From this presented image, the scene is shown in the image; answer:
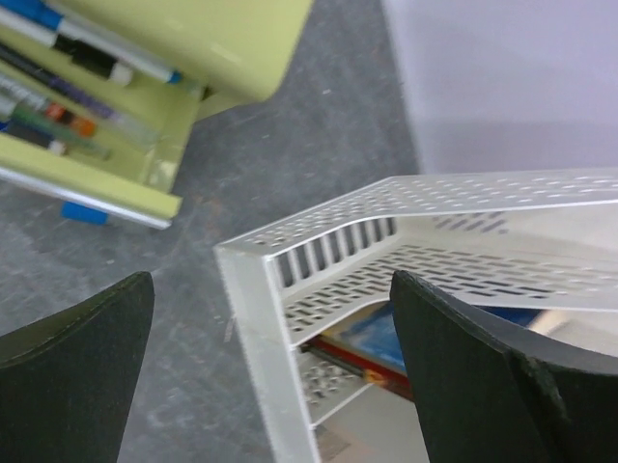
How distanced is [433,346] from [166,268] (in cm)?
29.6

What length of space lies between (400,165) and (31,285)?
42.9 cm

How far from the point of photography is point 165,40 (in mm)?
183

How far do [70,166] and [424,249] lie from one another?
39.8 centimetres

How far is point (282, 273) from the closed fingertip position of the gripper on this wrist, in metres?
0.292

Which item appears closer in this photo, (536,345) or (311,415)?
(536,345)

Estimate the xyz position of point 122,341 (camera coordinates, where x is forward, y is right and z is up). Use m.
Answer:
(0.114, -0.053, -0.031)

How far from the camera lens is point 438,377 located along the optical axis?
0.109 metres

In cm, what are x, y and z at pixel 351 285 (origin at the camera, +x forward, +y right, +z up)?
(44.0, 4.4, -5.7)

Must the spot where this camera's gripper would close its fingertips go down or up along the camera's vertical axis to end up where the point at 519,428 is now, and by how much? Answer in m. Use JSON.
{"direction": "down", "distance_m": 0.017}

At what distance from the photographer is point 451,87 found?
20.64 inches

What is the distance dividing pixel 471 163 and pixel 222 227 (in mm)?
337

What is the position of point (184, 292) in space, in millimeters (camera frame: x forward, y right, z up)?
(375, -114, -56)

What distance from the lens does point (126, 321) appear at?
11.7cm

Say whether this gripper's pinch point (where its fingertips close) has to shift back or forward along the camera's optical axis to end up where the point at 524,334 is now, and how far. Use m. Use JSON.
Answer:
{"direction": "back", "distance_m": 0.056}

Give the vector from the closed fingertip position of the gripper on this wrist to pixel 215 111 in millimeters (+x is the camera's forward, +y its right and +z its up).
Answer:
(113, -46, 94)

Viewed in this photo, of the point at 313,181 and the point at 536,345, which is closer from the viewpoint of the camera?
the point at 536,345

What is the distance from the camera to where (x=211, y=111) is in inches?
10.34

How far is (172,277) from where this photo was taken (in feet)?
1.202

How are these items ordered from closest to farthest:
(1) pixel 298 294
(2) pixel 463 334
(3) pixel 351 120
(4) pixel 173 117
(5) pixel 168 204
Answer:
(2) pixel 463 334 → (5) pixel 168 204 → (4) pixel 173 117 → (1) pixel 298 294 → (3) pixel 351 120

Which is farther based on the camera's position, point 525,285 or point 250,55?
point 525,285

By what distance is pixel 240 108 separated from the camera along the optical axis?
0.398m

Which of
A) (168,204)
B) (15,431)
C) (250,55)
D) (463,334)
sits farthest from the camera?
(168,204)

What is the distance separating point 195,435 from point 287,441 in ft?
0.295

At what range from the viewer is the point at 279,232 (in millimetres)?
391

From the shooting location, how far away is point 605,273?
1.197 feet

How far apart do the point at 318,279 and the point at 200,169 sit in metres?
0.179
